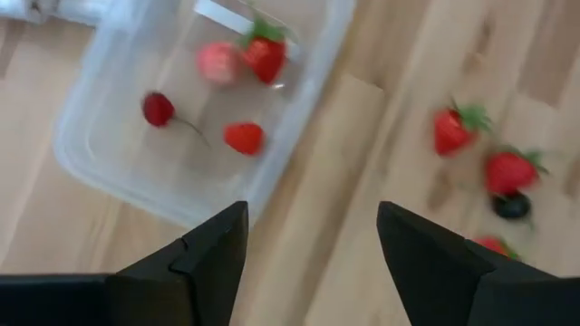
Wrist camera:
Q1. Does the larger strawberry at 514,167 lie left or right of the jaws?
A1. Right

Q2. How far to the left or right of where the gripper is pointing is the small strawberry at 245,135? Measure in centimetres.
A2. 4 cm left

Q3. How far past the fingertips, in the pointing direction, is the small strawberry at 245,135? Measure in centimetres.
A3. 11 cm

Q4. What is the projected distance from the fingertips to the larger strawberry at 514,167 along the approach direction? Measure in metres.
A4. 0.11 m

